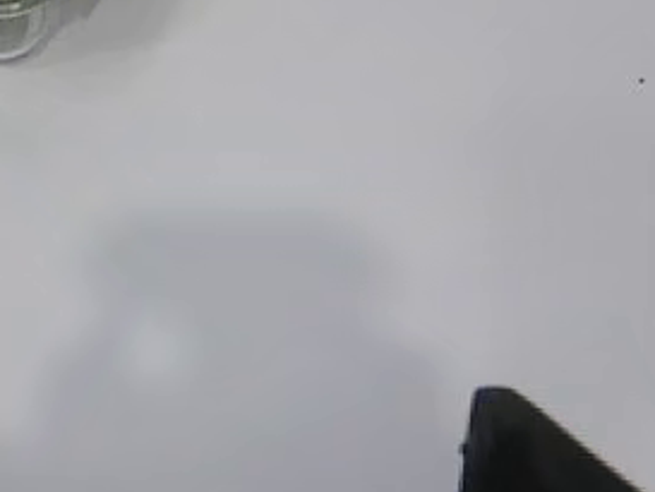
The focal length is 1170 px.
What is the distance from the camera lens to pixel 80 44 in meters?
0.45

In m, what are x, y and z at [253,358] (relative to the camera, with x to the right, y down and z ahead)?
(-0.024, 0.037, 0.385)

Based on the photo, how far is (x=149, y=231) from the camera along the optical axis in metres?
0.41

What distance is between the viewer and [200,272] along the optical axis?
0.40 m

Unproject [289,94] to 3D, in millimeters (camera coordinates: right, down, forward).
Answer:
(-15, -58, 450)

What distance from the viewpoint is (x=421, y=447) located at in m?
0.38

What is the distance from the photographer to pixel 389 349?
396 mm

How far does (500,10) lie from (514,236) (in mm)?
112

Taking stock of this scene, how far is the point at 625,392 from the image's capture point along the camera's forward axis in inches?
15.90

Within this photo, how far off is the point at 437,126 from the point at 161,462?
17.3cm

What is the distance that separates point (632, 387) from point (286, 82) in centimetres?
16.5

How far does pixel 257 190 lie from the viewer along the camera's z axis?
423mm

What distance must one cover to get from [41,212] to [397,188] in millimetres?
129

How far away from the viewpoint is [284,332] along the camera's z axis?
1.287 ft

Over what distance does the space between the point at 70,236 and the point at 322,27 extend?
0.465 ft

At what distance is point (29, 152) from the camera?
1.359ft

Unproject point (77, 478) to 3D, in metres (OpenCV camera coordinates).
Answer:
(-0.075, 0.071, 0.351)

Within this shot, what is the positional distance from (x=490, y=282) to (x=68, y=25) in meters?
0.19
